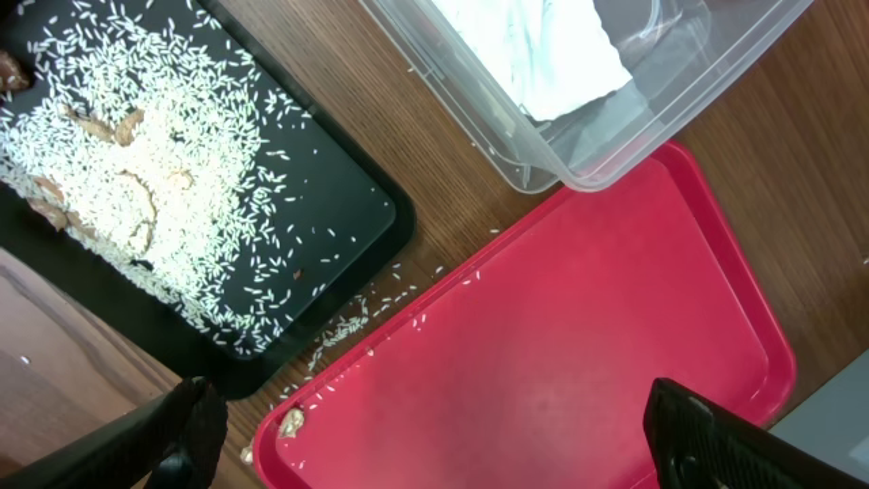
How far does the red tray at pixel (584,341) sit from the gripper fingertips? In mm, please. A rough figure will do.
307mm from the fingertips.
How far does the small scrap at pixel (288,421) sit from the gripper fingertips? In mm, please. A rough figure will do.
291mm from the fingertips.
How far does the white napkin at pixel (543,48) sit from the gripper fingertips? In mm, please. A rough figure will do.
271mm from the fingertips.
